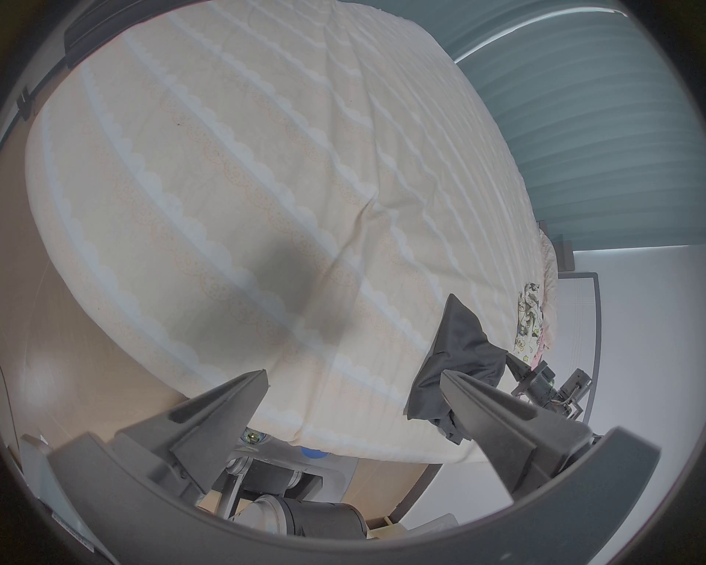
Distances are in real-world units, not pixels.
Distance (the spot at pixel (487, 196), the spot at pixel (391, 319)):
45 centimeters
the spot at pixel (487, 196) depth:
41 centimeters
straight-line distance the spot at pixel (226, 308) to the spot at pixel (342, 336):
11 centimeters
